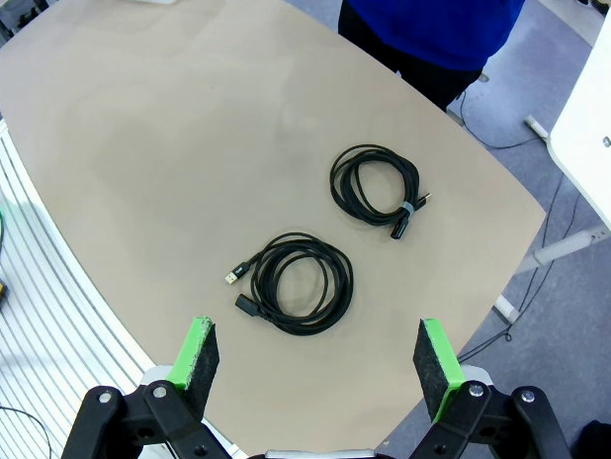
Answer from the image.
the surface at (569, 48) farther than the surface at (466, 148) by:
135.8 cm
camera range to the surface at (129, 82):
56.2 cm
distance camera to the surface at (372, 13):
65.9 cm
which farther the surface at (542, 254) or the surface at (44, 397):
the surface at (542, 254)
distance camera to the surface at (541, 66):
180.7 cm
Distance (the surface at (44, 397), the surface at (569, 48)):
333.8 cm
